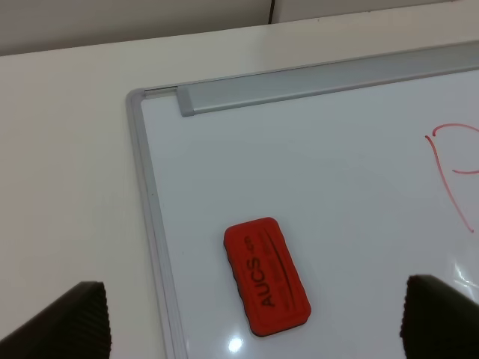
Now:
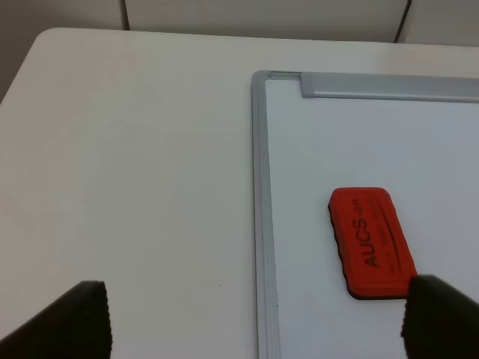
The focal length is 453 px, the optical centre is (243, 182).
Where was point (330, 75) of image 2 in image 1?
[207, 82]
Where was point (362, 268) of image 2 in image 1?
[260, 310]
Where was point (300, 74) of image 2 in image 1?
[176, 88]
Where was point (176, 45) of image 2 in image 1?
[34, 73]
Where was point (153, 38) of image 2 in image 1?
[6, 68]
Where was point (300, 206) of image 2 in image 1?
[197, 248]
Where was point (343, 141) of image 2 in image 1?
[230, 161]
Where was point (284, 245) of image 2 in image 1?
[188, 296]
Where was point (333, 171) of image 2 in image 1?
[224, 199]
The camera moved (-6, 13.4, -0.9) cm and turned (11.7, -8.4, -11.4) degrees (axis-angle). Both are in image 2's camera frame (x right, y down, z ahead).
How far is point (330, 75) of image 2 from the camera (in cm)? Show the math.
Match in image 1: (207, 82)
Lens distortion: small
Without the rotation = (207, 82) rotated by (-11.7, 8.4, 11.4) degrees = (284, 177)
Shift in y = 177 − 75 = 102 px
Pixels from centre = 177 − 182 = -5 px
Depth = (focal length × move down − pixels from centre × move ahead) / shift = (453 × 13.4 − (-5) × (-0.9)) / 102 = (6070.2 − 4.5) / 102 = 6065.7 / 102 = 59.5 cm
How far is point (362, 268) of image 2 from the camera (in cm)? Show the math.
Match in image 1: (260, 310)
Lens distortion: small
Without the rotation = (260, 310) rotated by (-11.7, 8.4, 11.4) degrees = (293, 428)
Shift in y = 428 − 268 = 160 px
Pixels from centre = 428 − 182 = 246 px
Depth = (focal length × move down − pixels from centre × move ahead) / shift = (453 × 13.4 − 246 × (-0.9)) / 160 = (6070.2 − (-221.4)) / 160 = 6291.6 / 160 = 39.3 cm
